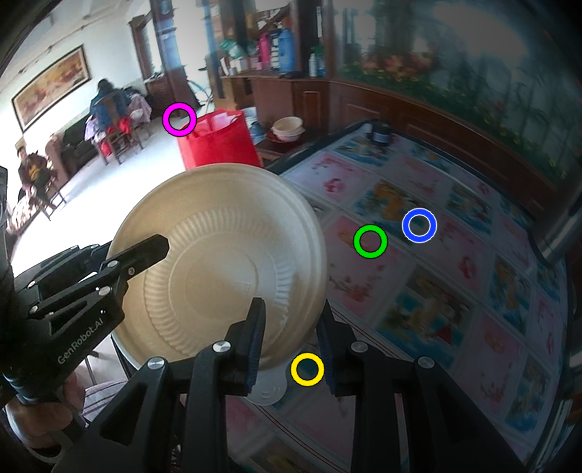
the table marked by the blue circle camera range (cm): 33.5
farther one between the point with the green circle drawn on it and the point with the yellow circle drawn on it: point with the green circle drawn on it
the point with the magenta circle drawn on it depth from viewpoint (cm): 283.3
